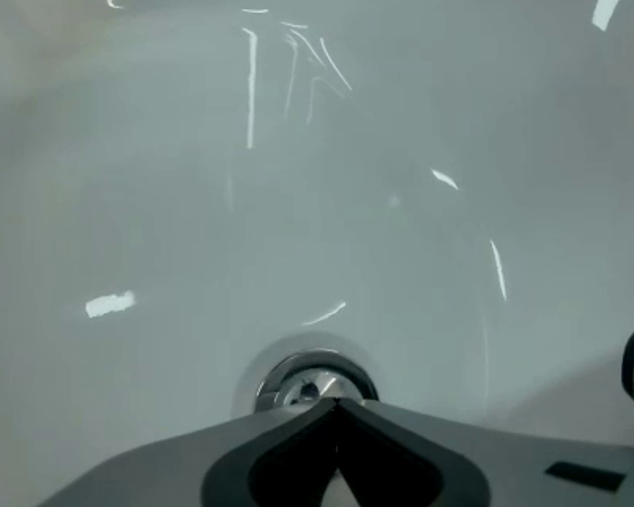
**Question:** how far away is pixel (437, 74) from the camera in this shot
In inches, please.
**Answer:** About 8.1 inches

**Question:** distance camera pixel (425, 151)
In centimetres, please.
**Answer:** About 20.4 centimetres

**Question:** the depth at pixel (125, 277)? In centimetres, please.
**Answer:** About 10.4 centimetres

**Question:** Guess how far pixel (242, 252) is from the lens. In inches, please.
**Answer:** About 5.1 inches

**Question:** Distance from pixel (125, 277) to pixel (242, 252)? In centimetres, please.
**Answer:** About 6.3 centimetres

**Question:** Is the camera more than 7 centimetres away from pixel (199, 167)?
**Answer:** Yes

